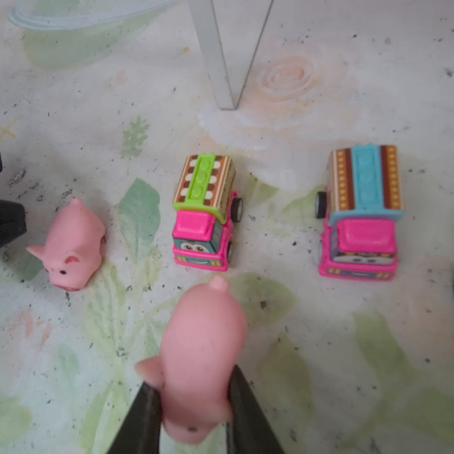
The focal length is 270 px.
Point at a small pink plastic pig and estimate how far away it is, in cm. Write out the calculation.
Pixel: (189, 372)
Opposite edges: (153, 387), (244, 340)
Size in pixels = sqrt((244 - 153)**2 + (387 - 340)**2) = 102 px
Real size ~ 3.2 cm
Distance from the camera = focal length * real size / size in pixels = 270 * 3.2 / 102 = 8.5 cm
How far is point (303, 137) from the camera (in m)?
0.16
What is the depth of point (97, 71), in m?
0.24
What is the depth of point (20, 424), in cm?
14.8
